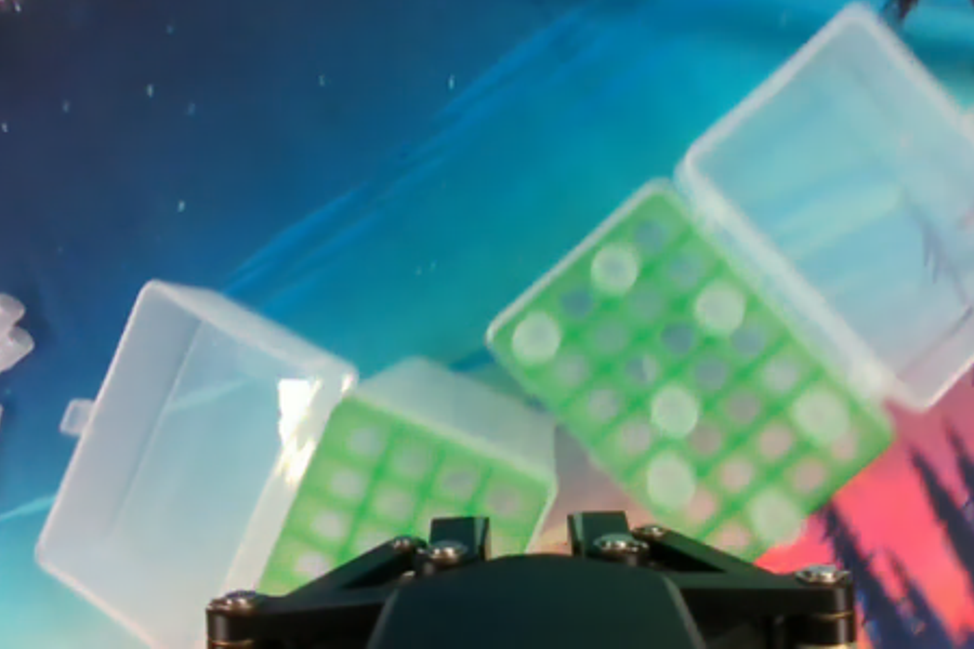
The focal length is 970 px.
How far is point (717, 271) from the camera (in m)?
0.341
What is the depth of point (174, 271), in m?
0.488
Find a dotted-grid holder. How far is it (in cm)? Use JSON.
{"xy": [708, 409], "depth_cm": 34.4}
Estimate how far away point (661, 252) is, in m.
0.341
